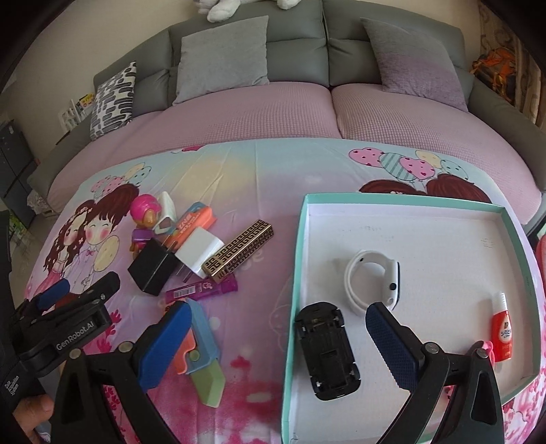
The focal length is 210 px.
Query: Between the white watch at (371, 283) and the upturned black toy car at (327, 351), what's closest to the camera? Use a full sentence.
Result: Measured from the camera, the closer of the white watch at (371, 283) and the upturned black toy car at (327, 351) is the upturned black toy car.
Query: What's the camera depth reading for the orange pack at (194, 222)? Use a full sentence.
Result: The camera sees the orange pack at (194, 222) at a depth of 22.6 cm.
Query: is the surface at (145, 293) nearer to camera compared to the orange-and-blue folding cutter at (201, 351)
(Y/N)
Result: N
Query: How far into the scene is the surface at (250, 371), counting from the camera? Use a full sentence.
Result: The distance between the lens and the surface at (250, 371) is 14.9 cm.
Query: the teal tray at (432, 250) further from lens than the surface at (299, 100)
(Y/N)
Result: N
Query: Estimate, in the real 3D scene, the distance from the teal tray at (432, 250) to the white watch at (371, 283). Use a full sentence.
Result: Measured in 3D, the distance from the teal tray at (432, 250) to the white watch at (371, 283) is 8.3 cm.
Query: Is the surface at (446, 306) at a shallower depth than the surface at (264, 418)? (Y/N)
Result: N
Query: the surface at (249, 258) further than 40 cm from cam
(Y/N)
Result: N
